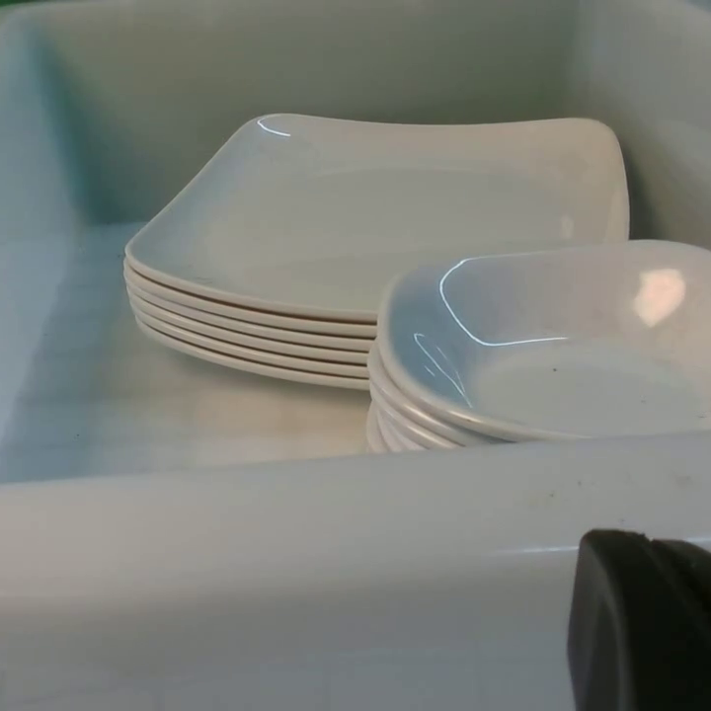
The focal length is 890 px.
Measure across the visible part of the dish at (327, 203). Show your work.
Real span ≈ 23.9 cm
Edges: (155, 216), (629, 223)
Span in pixels = √((629 − 155)² + (223 − 216)²) = 474 px
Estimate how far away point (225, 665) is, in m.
0.145
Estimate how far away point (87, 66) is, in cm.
56.1
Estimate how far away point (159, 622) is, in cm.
13.8
